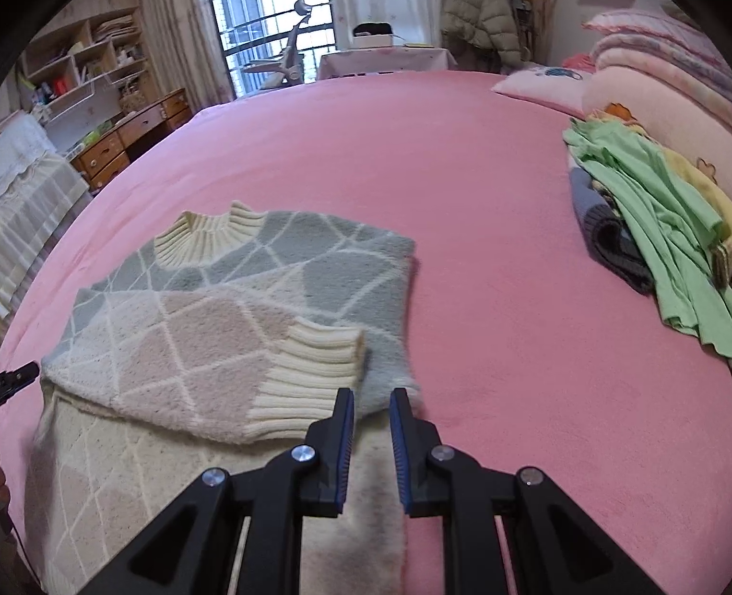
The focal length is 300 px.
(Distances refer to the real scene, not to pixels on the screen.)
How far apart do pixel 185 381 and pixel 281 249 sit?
164 mm

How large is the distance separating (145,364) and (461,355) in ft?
0.850

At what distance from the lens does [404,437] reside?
86 mm

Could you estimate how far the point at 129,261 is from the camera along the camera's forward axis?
317mm

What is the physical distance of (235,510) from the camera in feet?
0.192

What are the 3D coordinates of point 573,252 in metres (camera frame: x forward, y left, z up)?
(0.271, -0.234, 0.056)

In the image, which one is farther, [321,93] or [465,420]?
[321,93]

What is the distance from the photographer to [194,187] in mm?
447

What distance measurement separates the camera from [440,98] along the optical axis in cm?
67.4

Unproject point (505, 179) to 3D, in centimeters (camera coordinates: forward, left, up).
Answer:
(36.8, -19.9, 17.5)

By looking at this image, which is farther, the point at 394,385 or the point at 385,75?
the point at 385,75

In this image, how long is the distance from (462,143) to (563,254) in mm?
293

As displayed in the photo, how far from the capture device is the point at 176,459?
16.0 centimetres

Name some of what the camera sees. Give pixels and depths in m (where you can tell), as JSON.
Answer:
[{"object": "green shirt", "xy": [667, 239]}, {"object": "ribbed cuff", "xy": [312, 374], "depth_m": 0.180}]

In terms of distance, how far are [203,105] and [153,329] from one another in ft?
7.960

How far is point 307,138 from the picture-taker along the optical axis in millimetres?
512

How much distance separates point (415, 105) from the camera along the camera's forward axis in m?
0.619
